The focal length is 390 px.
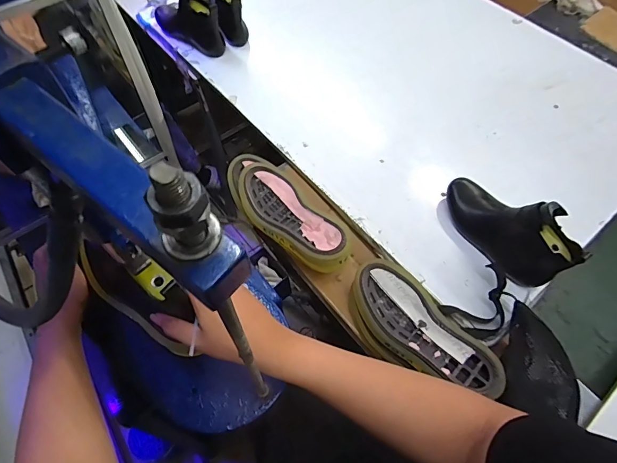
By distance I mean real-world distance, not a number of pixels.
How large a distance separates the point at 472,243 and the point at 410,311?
0.620 feet

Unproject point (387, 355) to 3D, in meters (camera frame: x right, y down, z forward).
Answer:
(0.127, 0.202, 0.641)

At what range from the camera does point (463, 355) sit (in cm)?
59.4

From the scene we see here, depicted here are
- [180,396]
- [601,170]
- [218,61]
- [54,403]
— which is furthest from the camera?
[218,61]

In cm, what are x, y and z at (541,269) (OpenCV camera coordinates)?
(37.3, 6.1, 63.5)

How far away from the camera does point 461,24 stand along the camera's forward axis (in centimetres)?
111.5

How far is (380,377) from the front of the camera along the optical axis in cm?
43.1

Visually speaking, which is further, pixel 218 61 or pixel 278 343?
pixel 218 61

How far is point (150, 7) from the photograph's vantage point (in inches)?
43.00

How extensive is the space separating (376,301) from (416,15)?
97.3 cm

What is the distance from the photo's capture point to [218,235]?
140mm

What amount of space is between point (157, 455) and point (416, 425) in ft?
2.879

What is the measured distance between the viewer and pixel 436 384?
43.5cm

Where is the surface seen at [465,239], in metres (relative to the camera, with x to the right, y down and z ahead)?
(0.288, 0.016, 0.730)

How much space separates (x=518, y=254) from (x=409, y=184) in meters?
0.249

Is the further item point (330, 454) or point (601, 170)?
point (601, 170)

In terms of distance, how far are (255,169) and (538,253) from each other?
0.512m

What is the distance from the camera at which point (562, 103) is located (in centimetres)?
90.9

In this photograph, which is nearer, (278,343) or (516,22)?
(278,343)

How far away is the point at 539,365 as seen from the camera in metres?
0.607

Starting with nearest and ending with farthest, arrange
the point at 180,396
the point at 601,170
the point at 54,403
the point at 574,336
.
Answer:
the point at 54,403 < the point at 180,396 < the point at 574,336 < the point at 601,170

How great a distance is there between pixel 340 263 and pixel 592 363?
0.491 meters

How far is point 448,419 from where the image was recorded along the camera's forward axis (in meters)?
0.407
